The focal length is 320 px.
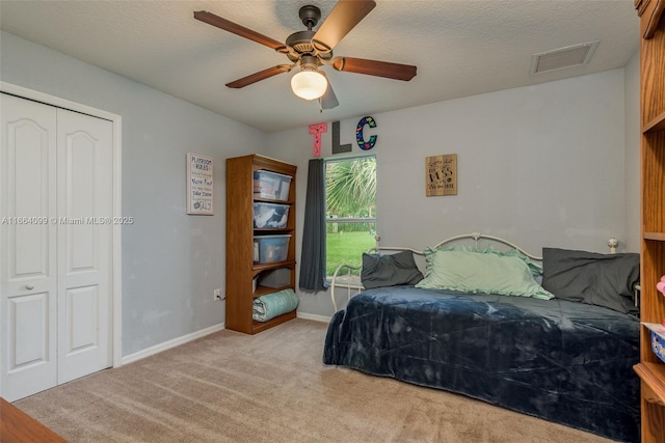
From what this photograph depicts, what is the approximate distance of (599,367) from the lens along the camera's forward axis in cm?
175

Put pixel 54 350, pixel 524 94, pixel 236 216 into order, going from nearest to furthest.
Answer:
pixel 54 350 → pixel 524 94 → pixel 236 216

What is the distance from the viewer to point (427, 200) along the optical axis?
10.5 feet

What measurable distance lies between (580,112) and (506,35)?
113cm

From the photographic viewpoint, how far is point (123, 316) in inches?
102

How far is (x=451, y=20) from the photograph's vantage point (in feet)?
6.14

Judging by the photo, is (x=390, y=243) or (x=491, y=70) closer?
(x=491, y=70)

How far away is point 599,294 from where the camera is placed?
7.13ft

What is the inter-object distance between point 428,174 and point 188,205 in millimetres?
2401

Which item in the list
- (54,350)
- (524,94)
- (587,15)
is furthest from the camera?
(524,94)

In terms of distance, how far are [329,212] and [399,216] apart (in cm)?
90

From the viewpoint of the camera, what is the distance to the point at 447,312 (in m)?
2.16

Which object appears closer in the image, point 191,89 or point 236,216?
point 191,89

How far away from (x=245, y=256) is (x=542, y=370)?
2665 mm

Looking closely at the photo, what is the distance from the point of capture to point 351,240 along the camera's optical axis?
3.71 m

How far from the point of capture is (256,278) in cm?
376

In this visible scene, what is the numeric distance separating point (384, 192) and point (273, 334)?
1904 mm

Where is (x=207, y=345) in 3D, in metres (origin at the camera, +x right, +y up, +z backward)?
(-1.18, -1.17, -2.99)

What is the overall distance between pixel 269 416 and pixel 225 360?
0.93 meters

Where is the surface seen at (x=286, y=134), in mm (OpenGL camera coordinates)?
(-592, 1117, -4066)

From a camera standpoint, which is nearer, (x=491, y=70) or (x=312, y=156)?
(x=491, y=70)

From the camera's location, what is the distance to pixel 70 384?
2.27 m

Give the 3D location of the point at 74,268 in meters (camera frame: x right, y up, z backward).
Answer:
(-1.91, -0.35, -2.35)
